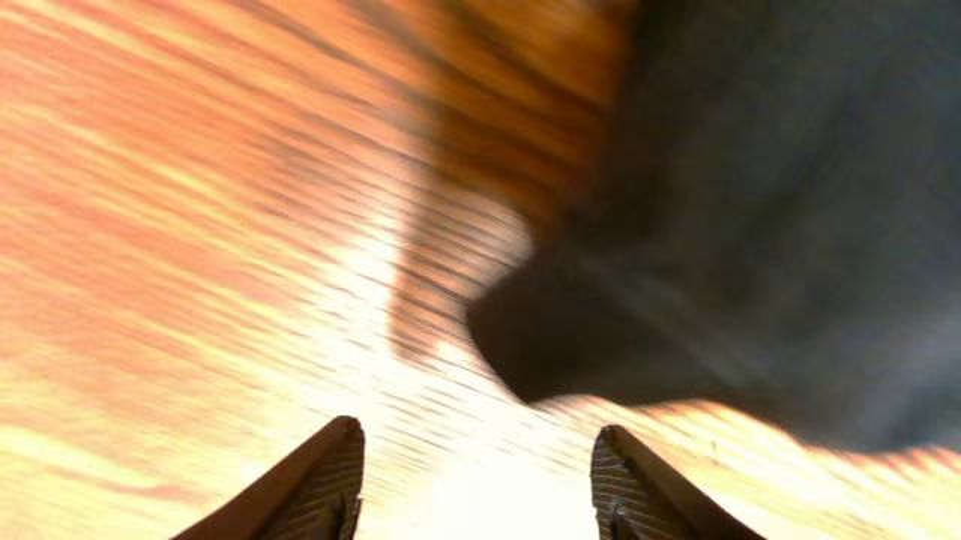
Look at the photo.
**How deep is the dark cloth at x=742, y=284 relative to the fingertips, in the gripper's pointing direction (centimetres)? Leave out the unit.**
0.8

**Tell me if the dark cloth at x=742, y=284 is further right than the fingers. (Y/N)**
Y.

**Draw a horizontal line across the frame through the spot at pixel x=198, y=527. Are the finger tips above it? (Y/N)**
Y.

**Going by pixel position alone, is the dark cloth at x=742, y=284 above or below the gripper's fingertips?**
Above.

